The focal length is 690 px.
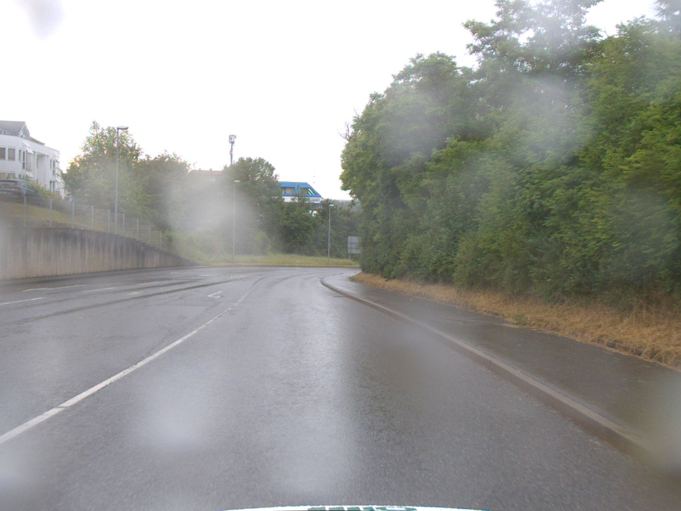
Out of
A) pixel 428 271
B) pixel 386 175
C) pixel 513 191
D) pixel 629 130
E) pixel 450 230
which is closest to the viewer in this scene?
pixel 629 130

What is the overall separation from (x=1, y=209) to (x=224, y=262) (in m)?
35.8

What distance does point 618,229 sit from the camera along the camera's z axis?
1271 cm

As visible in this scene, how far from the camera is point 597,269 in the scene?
13.8m

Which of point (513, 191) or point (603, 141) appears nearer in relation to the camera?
point (603, 141)

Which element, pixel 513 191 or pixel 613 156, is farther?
pixel 513 191

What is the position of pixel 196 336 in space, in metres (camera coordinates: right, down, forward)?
(-2.64, 1.40, 12.50)

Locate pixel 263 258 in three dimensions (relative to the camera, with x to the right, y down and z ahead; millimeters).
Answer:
(-8522, 318, 75808)

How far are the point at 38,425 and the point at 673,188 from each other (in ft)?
31.5

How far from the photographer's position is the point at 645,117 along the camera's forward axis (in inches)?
501

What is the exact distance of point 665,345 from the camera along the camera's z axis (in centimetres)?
984

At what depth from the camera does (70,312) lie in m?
16.7

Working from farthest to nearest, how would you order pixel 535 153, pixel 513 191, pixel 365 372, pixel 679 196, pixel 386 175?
pixel 386 175 > pixel 535 153 > pixel 513 191 > pixel 679 196 > pixel 365 372

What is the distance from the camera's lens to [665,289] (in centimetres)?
1117

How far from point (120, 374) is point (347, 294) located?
62.6 feet

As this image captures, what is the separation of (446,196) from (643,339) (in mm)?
17104

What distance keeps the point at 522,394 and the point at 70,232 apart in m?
28.9

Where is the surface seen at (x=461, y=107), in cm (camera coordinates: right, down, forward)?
(559, -651, 3187)

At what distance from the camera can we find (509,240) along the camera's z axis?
17347 mm

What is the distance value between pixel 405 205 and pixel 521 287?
61.4ft

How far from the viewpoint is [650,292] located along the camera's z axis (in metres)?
11.9

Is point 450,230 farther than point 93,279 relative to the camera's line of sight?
No

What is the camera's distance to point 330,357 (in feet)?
33.7
